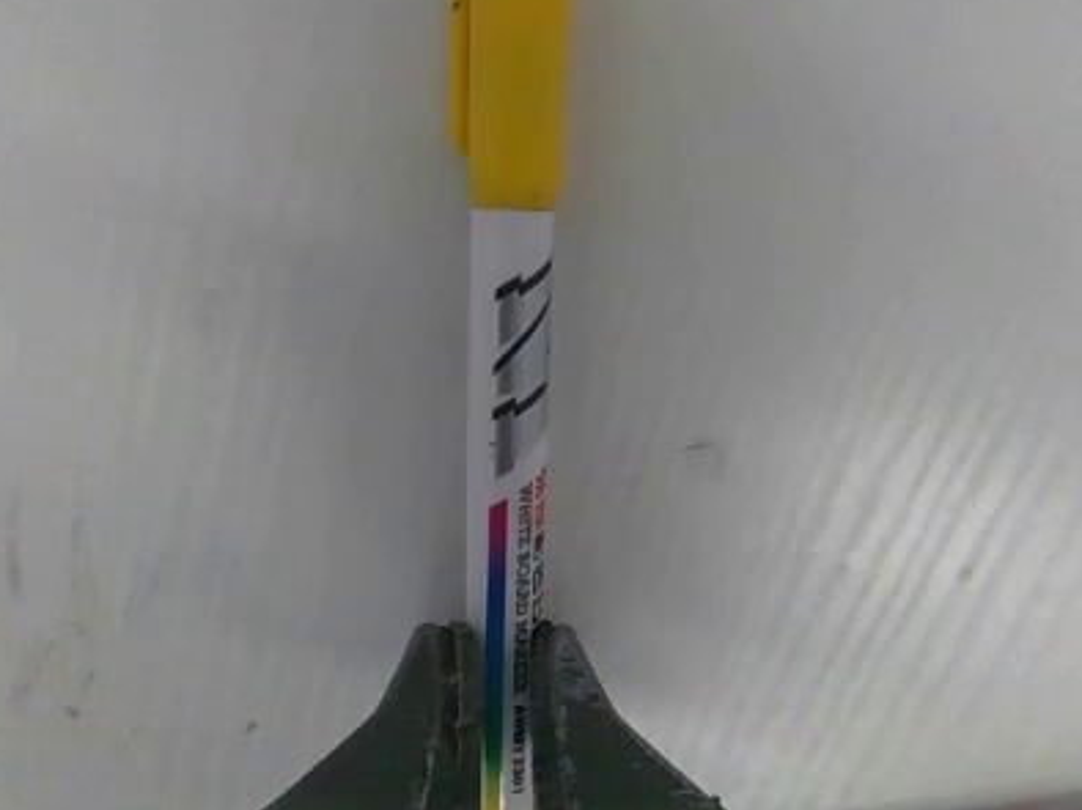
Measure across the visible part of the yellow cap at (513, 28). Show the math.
True size ≈ 1.3 cm
Opposite edges: (450, 25), (570, 31)
Apparent size = √((570 − 450)² + (31 − 25)²) = 120 px
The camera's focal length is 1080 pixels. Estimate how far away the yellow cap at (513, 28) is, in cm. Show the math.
Depth = focal length × true size / apparent size = 1080 × 1.3 / 120 = 11.7 cm
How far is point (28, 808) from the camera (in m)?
0.166
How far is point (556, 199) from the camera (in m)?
0.119
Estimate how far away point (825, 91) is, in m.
0.126
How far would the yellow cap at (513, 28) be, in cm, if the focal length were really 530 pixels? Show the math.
Depth = focal length × true size / apparent size = 530 × 1.3 / 120 = 5.7 cm
